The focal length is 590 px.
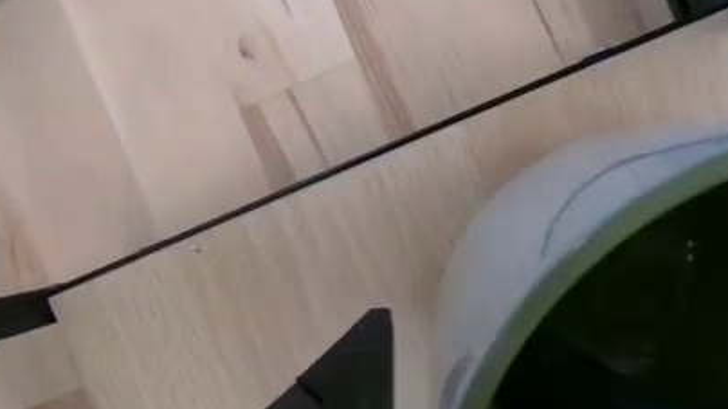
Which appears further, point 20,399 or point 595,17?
point 20,399

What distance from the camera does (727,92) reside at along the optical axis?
133mm

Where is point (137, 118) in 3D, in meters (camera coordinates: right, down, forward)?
(-0.078, -0.030, 0.207)

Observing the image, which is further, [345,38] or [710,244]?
[345,38]

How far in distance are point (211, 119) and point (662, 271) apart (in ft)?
0.482

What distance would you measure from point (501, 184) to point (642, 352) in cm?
5.5

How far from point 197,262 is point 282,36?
83 mm

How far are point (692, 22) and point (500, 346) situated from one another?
11.4 cm

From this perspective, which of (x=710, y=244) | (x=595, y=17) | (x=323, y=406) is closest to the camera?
(x=323, y=406)

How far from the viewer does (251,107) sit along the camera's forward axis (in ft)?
0.658

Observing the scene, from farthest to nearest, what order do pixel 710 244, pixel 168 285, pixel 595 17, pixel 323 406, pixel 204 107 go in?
pixel 204 107, pixel 595 17, pixel 168 285, pixel 710 244, pixel 323 406

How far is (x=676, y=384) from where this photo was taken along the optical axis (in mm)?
138

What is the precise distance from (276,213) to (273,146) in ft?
0.171

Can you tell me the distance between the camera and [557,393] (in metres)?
0.071

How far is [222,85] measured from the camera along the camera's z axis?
20.2cm

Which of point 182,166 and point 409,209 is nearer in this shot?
point 409,209

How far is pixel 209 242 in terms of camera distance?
0.513 feet

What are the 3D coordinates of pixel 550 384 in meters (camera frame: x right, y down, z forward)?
(0.024, 0.024, 0.074)

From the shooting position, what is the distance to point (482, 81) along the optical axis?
0.618ft

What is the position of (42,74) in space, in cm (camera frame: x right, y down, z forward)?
(-11.2, -4.5, 21.1)

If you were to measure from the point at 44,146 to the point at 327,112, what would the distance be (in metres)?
0.103

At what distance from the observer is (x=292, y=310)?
0.504 ft

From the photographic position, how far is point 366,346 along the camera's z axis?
8.4 centimetres
